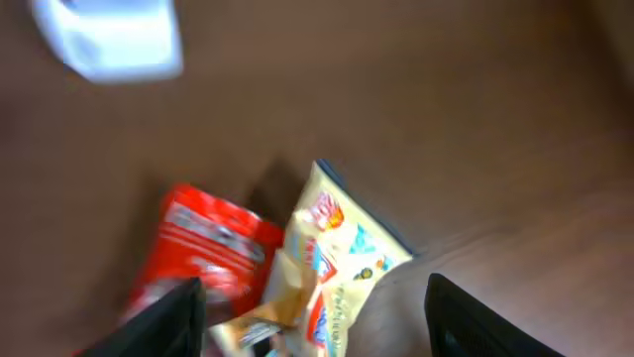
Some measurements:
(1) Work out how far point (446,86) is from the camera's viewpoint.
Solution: 43.5 centimeters
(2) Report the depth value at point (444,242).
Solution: 37.9 centimeters
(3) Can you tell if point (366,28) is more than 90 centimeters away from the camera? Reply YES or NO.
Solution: NO
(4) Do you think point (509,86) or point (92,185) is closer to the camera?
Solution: Point (92,185)
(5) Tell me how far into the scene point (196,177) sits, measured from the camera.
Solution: 30.3 centimeters
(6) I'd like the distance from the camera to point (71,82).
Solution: 28.5 centimeters
